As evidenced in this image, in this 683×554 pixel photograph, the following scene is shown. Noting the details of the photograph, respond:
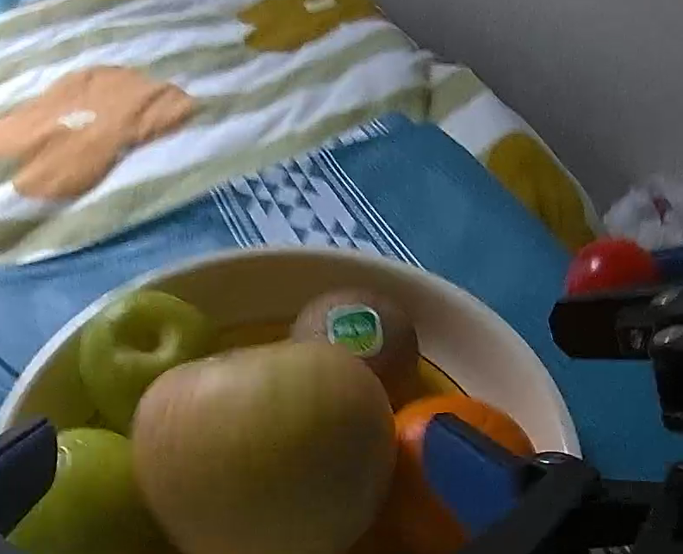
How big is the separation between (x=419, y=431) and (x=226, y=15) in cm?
94.7

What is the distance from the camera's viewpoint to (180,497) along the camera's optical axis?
5.58 inches

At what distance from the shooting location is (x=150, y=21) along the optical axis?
0.953m

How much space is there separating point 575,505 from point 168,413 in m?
0.097

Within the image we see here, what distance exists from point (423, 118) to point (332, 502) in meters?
0.639

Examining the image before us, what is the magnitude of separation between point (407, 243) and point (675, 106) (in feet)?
1.992

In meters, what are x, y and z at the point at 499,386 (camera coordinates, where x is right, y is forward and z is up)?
(0.061, 0.238, -0.041)

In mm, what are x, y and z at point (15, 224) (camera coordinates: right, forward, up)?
(-350, 630, 58)

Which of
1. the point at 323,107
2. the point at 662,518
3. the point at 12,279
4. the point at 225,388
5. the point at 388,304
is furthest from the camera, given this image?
the point at 323,107

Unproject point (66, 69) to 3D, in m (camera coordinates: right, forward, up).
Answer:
(-0.398, 0.854, 0.312)

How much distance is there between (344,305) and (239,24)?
0.839m

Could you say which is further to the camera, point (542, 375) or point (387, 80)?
point (387, 80)

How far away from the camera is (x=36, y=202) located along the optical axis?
0.656m

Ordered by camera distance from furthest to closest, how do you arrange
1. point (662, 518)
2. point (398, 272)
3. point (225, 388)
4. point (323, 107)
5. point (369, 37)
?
point (369, 37), point (323, 107), point (398, 272), point (225, 388), point (662, 518)

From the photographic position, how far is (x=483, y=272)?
0.300 metres

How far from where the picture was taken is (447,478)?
0.132 meters

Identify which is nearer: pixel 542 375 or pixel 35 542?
pixel 35 542

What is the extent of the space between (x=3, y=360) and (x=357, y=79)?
1.994 feet

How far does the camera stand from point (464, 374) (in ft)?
0.822

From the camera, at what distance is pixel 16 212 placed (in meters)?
0.640

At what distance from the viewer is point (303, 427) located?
0.143 meters

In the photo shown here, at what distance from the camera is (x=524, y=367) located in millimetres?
229

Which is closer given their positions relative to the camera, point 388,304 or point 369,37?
point 388,304
